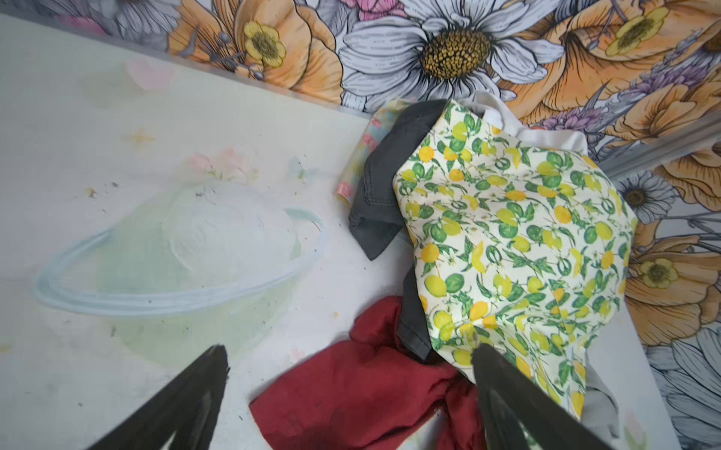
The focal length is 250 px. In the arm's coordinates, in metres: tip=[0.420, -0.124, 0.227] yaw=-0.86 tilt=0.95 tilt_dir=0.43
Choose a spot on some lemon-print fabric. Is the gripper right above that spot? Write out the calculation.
Lemon-print fabric: at (522, 222)
Spot straight below the gripper: (277, 349)
Offset right in the picture ≈ 0.254 m
Offset up in the picture ≈ 0.126 m
Picture right, in the arm's axes = (cos(yaw), sin(yaw)) = (cos(-0.86), sin(-0.86)) = (0.652, -0.758)
Picture up, in the arm's axes = (-sin(yaw), cos(yaw)) = (0.758, 0.652)
Move = offset right * picture right + offset up * picture up = 0.254 * (0.652, -0.758) + 0.126 * (0.758, 0.652) = (0.261, -0.110) m
Target = tip + move = (0.420, -0.124) + (0.261, -0.110) = (0.681, -0.234) m
Length of the move = sqrt(0.261^2 + (-0.110)^2) = 0.283 m
Lined up (within 0.02 m)? 0.283 >= 0.02, so no
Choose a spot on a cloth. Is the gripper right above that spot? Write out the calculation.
Cloth: at (389, 111)
Spot straight below the gripper: (277, 349)
Offset right in the picture ≈ 0.156 m
Offset up in the picture ≈ 0.365 m
Picture right, in the arm's axes = (cos(yaw), sin(yaw)) = (cos(-0.86), sin(-0.86)) = (0.652, -0.758)
Picture up, in the arm's axes = (-sin(yaw), cos(yaw)) = (0.758, 0.652)
Move = offset right * picture right + offset up * picture up = 0.156 * (0.652, -0.758) + 0.365 * (0.758, 0.652) = (0.378, 0.120) m
Target = tip + move = (0.420, -0.124) + (0.378, 0.120) = (0.798, -0.004) m
Length of the move = sqrt(0.378^2 + 0.120^2) = 0.397 m
Lined up (within 0.02 m)? 0.397 >= 0.02, so no
